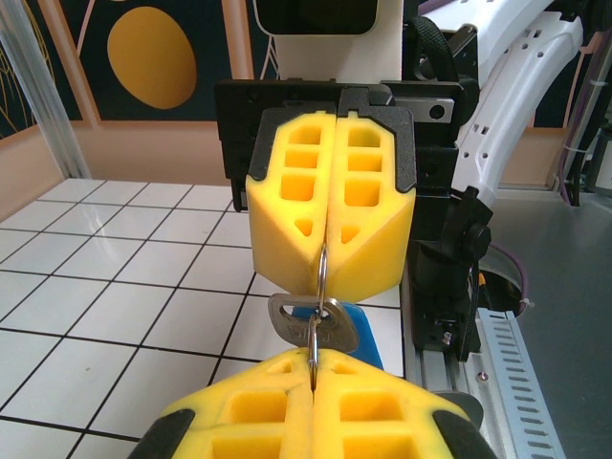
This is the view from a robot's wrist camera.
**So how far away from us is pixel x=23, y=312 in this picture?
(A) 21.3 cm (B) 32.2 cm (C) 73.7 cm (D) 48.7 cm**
(D)

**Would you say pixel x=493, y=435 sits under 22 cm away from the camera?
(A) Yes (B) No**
(B)

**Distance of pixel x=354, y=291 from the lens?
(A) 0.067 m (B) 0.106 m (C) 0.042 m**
(B)

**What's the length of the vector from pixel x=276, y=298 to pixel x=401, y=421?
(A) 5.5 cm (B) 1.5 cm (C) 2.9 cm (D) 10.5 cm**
(A)

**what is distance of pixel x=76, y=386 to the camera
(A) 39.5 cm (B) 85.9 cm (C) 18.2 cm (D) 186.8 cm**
(A)

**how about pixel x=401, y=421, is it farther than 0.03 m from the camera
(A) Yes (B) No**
(A)

